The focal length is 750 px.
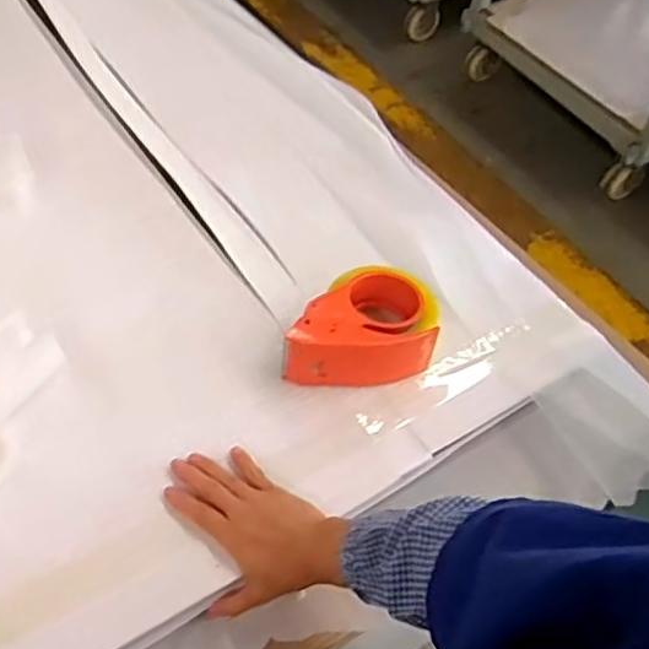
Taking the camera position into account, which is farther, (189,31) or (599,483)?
(189,31)

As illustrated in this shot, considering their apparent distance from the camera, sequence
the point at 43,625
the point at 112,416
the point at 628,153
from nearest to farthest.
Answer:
the point at 43,625 < the point at 112,416 < the point at 628,153

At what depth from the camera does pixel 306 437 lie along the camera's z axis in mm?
707

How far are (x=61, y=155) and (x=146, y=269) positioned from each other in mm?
221

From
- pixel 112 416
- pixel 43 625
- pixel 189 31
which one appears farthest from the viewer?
pixel 189 31

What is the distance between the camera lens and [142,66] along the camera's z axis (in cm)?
106.2

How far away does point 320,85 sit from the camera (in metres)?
1.03

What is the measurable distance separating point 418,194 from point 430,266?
113 mm

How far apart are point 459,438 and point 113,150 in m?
0.56

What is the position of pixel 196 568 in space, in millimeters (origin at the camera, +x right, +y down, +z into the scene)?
(-110, 210, 626)

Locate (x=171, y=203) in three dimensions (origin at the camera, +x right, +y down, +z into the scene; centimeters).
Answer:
(-18.6, -14.6, 89.0)

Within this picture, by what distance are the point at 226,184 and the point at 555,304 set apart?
1.353ft

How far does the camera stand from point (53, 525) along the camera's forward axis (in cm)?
64.3

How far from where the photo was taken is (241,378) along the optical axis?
2.429 feet

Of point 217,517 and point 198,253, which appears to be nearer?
point 217,517

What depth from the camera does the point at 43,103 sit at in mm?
968

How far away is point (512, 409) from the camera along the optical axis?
769 mm

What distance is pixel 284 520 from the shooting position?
2.053ft

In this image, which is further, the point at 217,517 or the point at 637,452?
the point at 637,452

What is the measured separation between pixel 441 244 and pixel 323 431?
0.28m

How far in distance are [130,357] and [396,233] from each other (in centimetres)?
33.7

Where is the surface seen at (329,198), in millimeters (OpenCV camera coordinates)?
(4, -152, 915)

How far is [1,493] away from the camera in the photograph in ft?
2.11
